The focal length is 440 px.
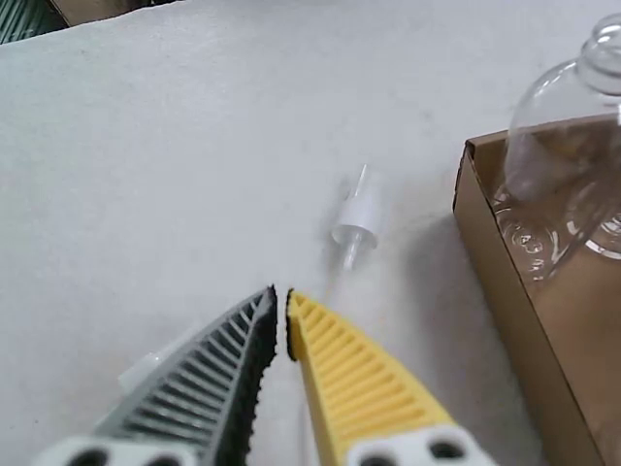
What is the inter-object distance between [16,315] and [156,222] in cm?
8.6

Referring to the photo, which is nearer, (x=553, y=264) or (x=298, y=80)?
(x=553, y=264)

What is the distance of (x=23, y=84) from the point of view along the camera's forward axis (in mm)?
344

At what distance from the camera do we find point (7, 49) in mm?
374

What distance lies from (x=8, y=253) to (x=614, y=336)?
314 millimetres

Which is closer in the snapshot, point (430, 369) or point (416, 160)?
point (430, 369)

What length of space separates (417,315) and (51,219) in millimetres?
220

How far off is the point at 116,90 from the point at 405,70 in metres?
0.207

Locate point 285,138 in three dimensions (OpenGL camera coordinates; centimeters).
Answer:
(-1.6, 6.1, -27.4)

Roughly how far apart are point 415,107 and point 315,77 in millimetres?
74

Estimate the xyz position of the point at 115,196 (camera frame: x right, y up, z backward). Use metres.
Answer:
(-0.119, 0.023, -0.268)

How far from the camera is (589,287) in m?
0.196

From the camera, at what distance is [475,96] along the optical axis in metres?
0.270

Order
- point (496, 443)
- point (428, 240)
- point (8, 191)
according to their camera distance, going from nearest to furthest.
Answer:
point (496, 443), point (428, 240), point (8, 191)

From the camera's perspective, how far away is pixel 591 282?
0.197m

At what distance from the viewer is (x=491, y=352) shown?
0.189 meters

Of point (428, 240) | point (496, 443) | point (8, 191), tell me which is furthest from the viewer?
point (8, 191)

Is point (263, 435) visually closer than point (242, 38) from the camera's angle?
Yes

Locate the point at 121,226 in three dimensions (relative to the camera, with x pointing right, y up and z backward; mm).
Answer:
(-110, 5, -255)

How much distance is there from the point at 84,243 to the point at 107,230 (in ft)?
0.046

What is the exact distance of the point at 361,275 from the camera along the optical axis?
0.217 metres

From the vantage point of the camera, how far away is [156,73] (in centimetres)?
32.7

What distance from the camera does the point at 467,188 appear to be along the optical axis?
0.192 meters
